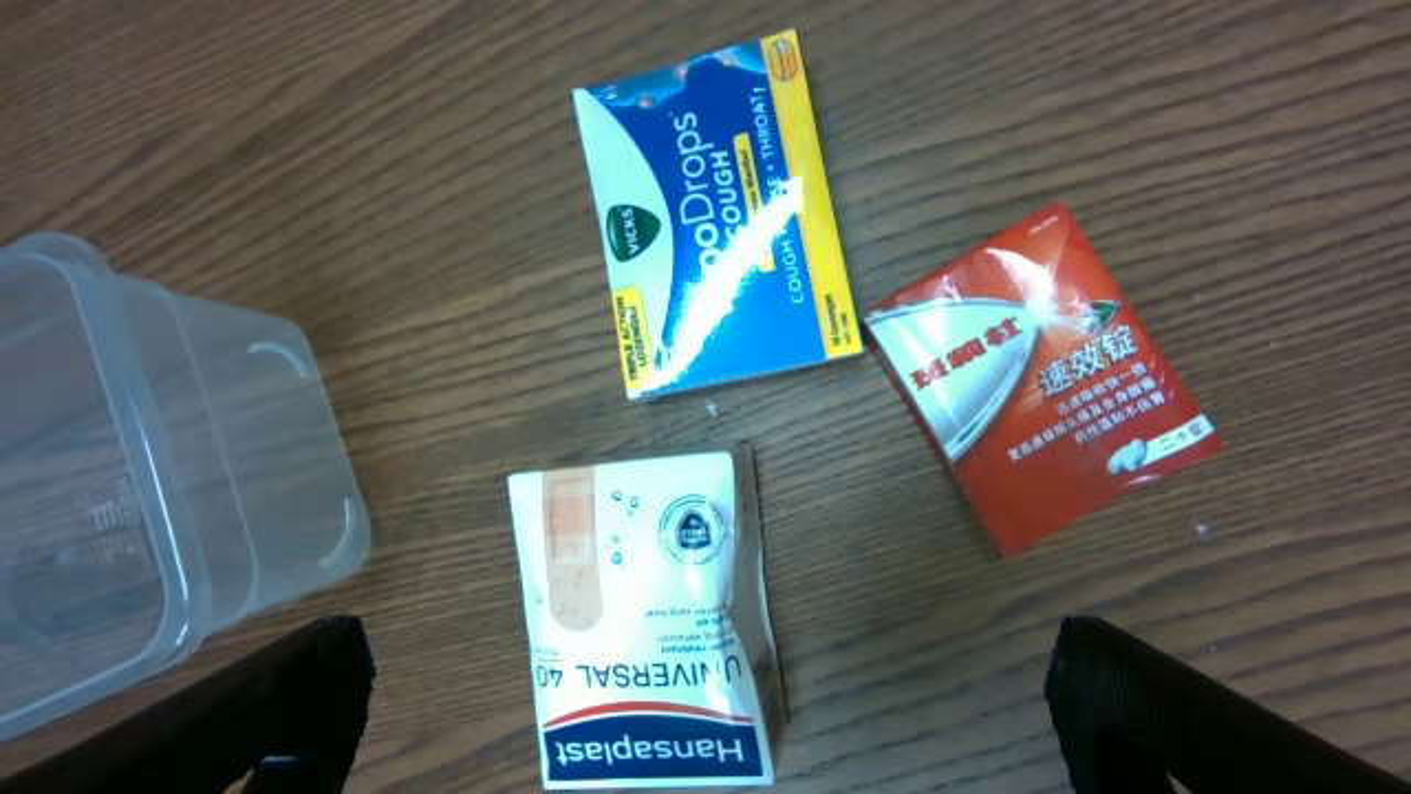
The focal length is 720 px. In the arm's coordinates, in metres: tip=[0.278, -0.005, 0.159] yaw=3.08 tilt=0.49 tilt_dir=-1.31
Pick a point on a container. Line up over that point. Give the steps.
Container: pixel (184, 517)
Where the gripper would land: (779, 503)
Offset right in the image ≈ -0.172 m
Offset up in the image ≈ 0.001 m
Image right, in the arm's axes = (cos(yaw), sin(yaw)) = (cos(3.08), sin(3.08)) = (-0.998, 0.062)
Image up, in the arm's axes = (-sin(yaw), cos(yaw)) = (-0.062, -0.998)
Move = offset right * image right + offset up * image up = -0.172 * (-0.998, 0.062) + 0.001 * (-0.062, -0.998) = (0.172, -0.012) m
New position = tip + move = (0.278, -0.005) + (0.172, -0.012) = (0.450, -0.017) m
Length of the move = sqrt(0.172^2 + (-0.012)^2) = 0.172 m
Lined up before the move (within 0.02 m)? 0.172 >= 0.02, so no
